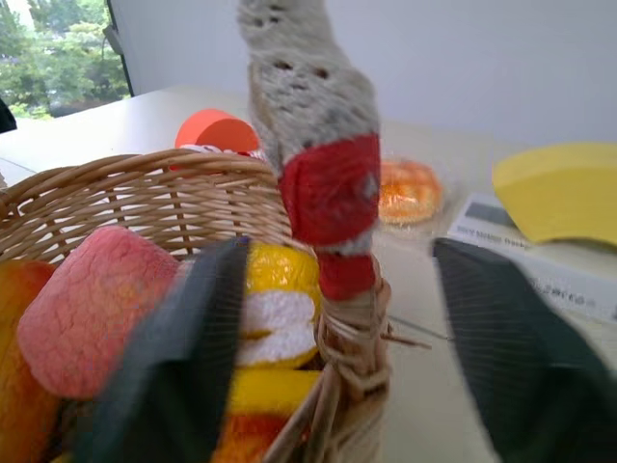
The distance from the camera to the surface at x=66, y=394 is 149 millimeters.
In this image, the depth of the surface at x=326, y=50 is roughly 79 millimeters.
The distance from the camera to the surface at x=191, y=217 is 231 millimeters.
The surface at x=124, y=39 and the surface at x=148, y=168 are 1044 millimeters apart.
